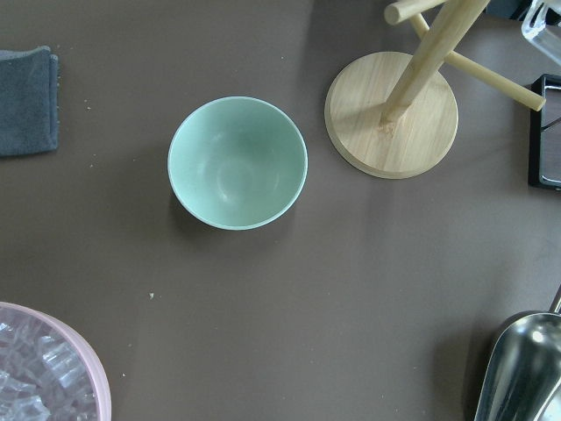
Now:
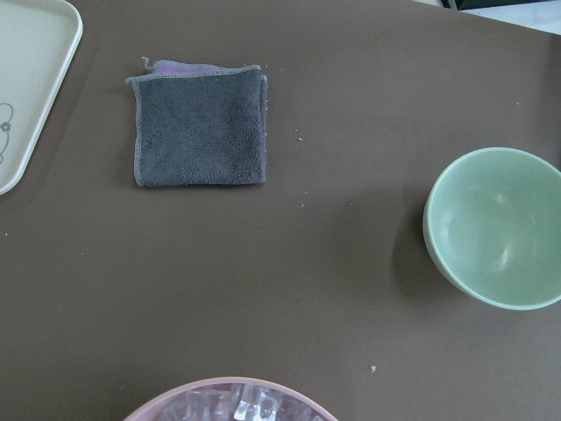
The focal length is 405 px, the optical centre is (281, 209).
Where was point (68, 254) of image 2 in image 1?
out of view
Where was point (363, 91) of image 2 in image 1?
[145, 60]
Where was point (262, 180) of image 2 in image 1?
[52, 147]
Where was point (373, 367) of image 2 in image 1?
[152, 294]
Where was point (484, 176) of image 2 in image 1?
[231, 123]
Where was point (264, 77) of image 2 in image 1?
[53, 56]
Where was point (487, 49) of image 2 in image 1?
[257, 11]
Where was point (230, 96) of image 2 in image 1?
[22, 77]
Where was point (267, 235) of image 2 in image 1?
[61, 194]
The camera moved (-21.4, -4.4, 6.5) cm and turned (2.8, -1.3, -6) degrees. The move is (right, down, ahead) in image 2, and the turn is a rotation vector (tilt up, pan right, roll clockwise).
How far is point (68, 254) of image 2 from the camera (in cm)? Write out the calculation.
Match in image 1: out of view, so can't triangulate
Depth ≈ 37.2 cm
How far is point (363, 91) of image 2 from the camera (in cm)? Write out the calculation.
Match in image 1: (145, 60)
Lens distortion: small
With the camera's turn undone = (145, 60) rotated by (-2.8, 1.3, 6) degrees = (172, 70)
Parallax in x = 172 - 363 = -191 px
Pixels from centre = 172 - 281 = -109 px
Depth = (focal length · move right - pixels from centre · move ahead) / parallax = (405 · (-21.4) - (-109) · 6.5) / (-191) = (-8667 - (-708.5)) / (-191) = -7958.5 / (-191) = 41.7 cm
